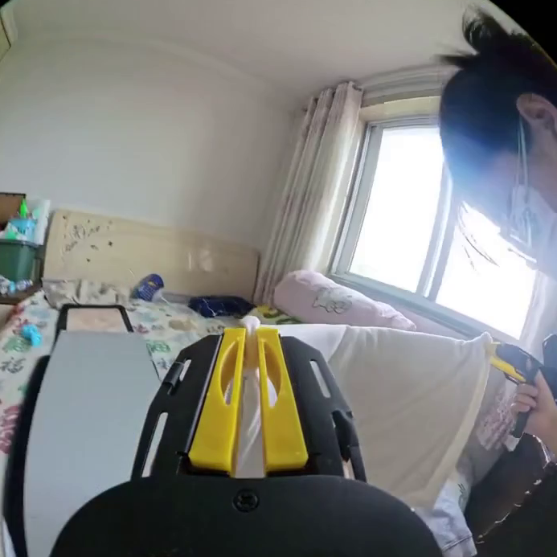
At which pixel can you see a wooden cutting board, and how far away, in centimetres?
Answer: No wooden cutting board in this image
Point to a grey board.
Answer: (83,411)
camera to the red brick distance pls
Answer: No red brick in this image
